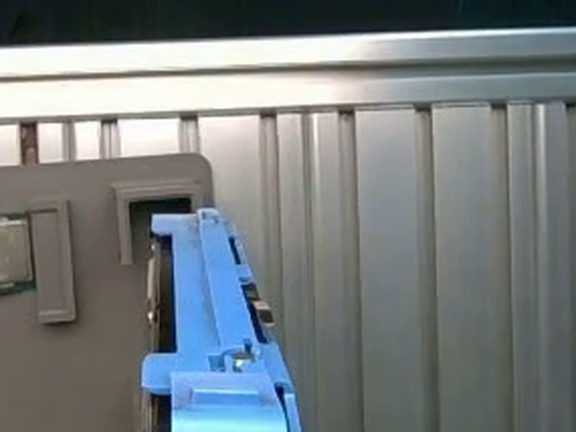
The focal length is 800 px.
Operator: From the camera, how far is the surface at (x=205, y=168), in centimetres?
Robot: 40 cm.
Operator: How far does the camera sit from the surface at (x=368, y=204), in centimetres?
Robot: 42 cm.
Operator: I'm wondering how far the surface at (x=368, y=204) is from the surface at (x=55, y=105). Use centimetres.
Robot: 17 cm.
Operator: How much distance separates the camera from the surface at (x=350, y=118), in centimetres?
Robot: 42 cm.
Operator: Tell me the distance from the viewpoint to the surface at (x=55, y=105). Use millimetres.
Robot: 384 mm.
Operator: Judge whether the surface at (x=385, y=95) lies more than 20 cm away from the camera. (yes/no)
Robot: Yes.
